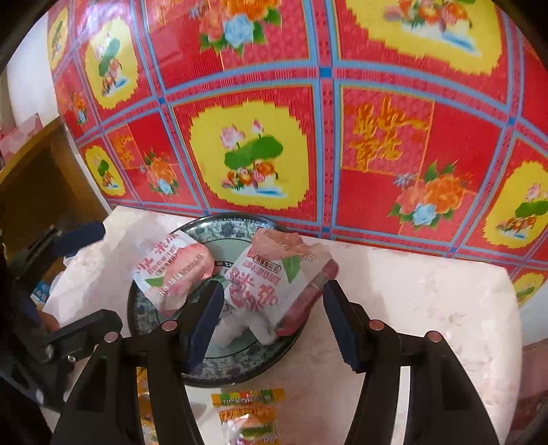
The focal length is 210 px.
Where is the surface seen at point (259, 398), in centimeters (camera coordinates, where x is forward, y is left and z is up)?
(10.1, 1.0, -10.7)

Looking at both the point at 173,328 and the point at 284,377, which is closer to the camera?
the point at 173,328

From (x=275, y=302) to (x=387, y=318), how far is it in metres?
0.09

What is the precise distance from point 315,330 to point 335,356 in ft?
0.09

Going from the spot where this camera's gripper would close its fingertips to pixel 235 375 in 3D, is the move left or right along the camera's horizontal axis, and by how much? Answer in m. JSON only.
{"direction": "left", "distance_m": 0.028}

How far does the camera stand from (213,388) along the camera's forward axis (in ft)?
0.35

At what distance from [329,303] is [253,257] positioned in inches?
2.64

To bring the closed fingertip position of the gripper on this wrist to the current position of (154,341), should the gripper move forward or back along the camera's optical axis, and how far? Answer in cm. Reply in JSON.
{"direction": "back", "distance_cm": 6.7}

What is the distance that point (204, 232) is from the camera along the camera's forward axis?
22.4cm

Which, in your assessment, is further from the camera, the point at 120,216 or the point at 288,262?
the point at 120,216

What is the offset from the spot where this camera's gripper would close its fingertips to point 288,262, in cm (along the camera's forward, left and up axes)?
(0.9, -0.8, 1.5)

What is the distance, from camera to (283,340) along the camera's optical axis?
13.1cm

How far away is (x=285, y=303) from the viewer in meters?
0.13

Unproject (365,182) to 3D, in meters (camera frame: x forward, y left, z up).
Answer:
(0.155, -0.073, 0.037)

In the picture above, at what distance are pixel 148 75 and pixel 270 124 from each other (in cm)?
13.2

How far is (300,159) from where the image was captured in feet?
0.53

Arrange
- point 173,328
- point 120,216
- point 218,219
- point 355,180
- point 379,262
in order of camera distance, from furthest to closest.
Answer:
point 120,216 → point 218,219 → point 379,262 → point 355,180 → point 173,328

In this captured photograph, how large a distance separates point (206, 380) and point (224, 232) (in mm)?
150

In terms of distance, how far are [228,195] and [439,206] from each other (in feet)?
0.68

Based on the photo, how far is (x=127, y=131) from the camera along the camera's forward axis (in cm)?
18.8

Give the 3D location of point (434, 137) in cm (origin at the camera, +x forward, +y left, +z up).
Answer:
(10.4, -11.1, 6.4)

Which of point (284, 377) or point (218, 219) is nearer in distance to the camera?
point (284, 377)

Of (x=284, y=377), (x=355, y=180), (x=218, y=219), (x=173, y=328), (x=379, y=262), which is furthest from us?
(x=218, y=219)

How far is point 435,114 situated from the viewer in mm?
93

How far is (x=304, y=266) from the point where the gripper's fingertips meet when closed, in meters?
0.02

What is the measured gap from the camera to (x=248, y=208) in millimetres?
223

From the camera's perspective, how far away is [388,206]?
0.16 m
